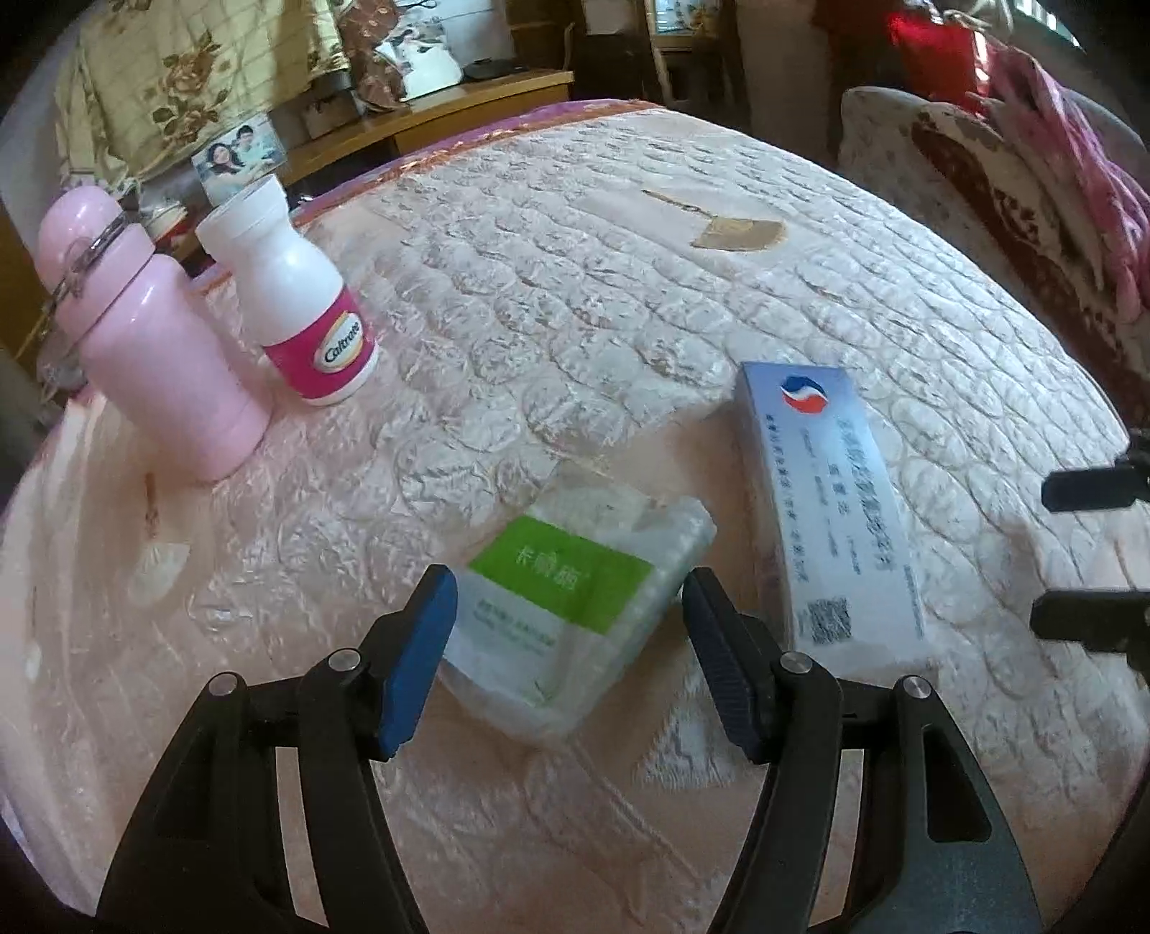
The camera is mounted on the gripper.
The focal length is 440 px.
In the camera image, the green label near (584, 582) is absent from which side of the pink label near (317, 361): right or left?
left
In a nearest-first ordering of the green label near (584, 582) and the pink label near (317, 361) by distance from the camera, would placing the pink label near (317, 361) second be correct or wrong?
correct
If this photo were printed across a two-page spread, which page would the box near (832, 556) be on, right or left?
right
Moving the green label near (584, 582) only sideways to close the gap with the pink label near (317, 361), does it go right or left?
left
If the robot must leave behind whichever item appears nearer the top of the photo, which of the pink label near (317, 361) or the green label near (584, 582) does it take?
the green label
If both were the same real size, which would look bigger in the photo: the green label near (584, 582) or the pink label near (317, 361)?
the green label
